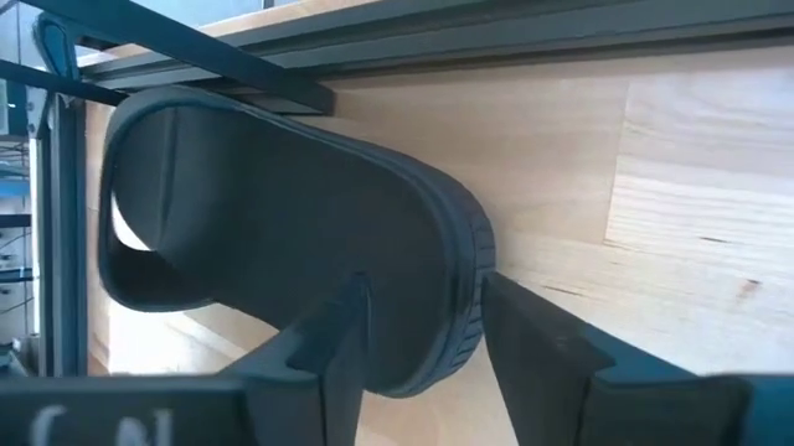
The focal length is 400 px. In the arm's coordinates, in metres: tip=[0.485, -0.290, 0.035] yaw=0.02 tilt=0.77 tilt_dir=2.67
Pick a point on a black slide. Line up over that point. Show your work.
Black slide: pixel (287, 265)
Spot straight below the gripper: (450, 286)
Error right in the image ≈ -0.077 m
Error up in the image ≈ -0.001 m
Image right, in the arm's axes = (cos(yaw), sin(yaw)) = (cos(0.02), sin(0.02)) = (1.000, 0.020)
Image up, in the arm's axes = (-sin(yaw), cos(yaw)) = (-0.020, 1.000)
Move = error right × image right + error up × image up = -0.077 × (1.000, 0.020) + (-0.001) × (-0.020, 1.000) = (-0.077, -0.003) m
Target = tip + move = (0.485, -0.290) + (-0.077, -0.003) = (0.408, -0.293) m
Distance to move = √((-0.077)² + (-0.003)²) = 0.077 m
Lined up to begin with (within 0.02 m)? 0.077 ≥ 0.02, so no
